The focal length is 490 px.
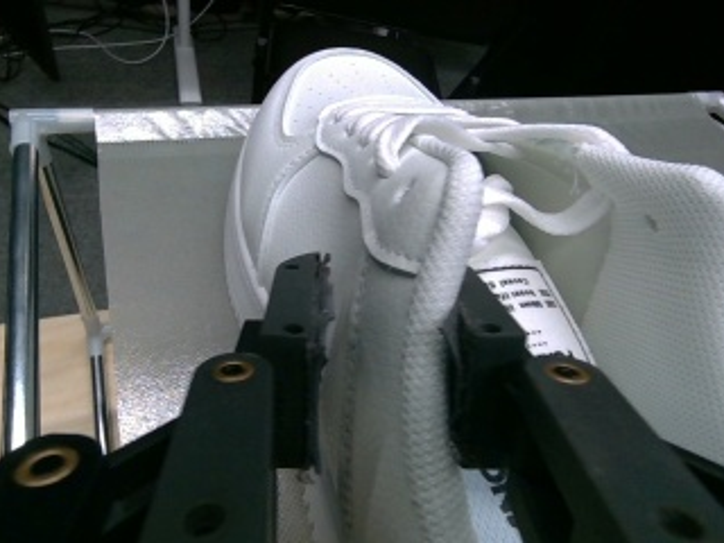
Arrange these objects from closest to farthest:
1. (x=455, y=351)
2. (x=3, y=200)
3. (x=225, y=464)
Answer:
(x=225, y=464)
(x=455, y=351)
(x=3, y=200)

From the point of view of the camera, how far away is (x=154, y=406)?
0.15 meters

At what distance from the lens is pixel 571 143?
11.9 cm

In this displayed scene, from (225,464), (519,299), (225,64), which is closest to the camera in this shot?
(225,464)

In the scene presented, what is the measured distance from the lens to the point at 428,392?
0.08m

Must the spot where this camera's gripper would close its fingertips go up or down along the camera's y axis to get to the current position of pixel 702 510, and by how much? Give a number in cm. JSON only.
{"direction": "down", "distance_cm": 1.7}

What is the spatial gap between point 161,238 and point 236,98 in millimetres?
1520

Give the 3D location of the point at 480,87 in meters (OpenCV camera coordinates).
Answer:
(0.227, -0.355, 0.959)

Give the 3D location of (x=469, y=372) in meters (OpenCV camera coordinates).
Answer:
(0.016, 0.016, 0.077)

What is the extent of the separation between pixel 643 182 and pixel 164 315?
14.8 centimetres

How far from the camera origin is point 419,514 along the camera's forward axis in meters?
0.08

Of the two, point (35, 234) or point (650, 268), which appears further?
point (35, 234)

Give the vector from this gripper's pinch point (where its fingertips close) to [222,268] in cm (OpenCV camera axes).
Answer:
(-5.7, -0.8, 7.6)

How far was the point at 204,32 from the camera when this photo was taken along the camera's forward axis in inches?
70.10

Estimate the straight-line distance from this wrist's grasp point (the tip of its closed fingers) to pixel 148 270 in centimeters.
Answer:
10.7

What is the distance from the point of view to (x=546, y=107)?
0.33 m

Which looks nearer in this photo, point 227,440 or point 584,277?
point 227,440

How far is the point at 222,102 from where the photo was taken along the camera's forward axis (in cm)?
153.8

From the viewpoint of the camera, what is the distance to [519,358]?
0.08 m

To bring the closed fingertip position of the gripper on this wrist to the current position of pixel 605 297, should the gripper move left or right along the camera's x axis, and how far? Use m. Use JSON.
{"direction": "right", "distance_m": 0.053}

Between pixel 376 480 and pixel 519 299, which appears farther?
pixel 519 299

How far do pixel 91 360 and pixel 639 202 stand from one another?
34.8cm

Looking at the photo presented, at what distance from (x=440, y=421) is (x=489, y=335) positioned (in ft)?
0.06

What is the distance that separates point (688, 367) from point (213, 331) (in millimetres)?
136

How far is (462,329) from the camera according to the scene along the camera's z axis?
8.1 cm

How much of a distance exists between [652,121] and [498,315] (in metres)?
0.35

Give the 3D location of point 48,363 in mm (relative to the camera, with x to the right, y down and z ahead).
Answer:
(-221, 65, 329)
